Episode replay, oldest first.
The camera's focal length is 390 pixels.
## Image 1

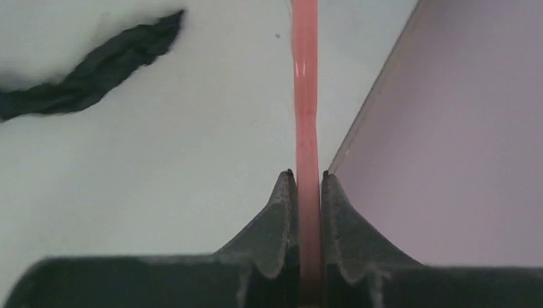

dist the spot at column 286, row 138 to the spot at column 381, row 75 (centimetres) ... 12.7
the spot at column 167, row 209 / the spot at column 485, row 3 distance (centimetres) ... 37.9
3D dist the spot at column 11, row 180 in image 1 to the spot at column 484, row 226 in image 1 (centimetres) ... 36.2
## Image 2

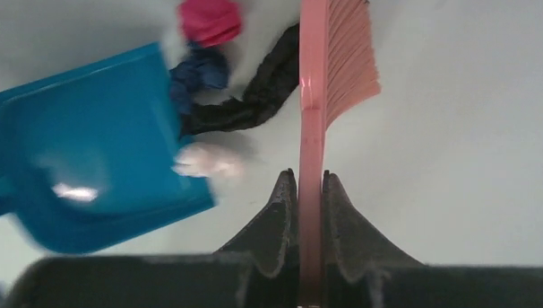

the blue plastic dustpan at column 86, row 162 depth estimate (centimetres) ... 27.6
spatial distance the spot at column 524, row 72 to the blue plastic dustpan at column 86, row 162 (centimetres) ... 30.8
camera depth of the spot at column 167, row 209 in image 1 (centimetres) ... 34.7
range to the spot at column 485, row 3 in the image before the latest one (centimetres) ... 37.9
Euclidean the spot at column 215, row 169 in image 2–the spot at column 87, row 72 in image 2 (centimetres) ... 10.0
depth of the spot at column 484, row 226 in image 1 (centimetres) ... 31.1
